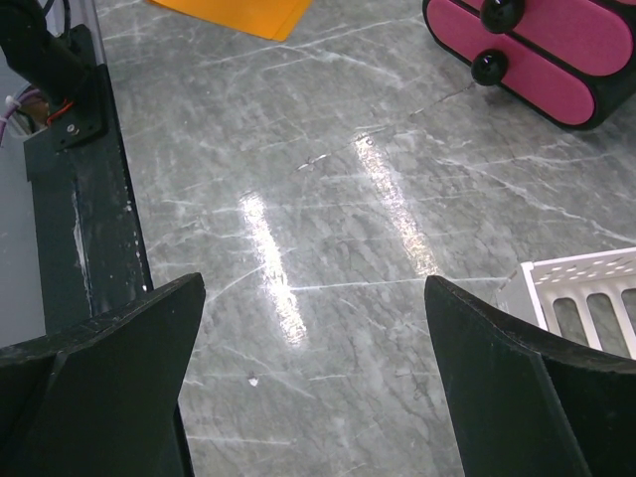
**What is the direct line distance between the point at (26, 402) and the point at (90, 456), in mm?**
26

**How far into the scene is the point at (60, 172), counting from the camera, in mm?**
461

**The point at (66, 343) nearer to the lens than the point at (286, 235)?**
Yes

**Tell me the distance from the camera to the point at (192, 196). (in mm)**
411

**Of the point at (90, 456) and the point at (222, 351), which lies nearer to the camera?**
point at (90, 456)

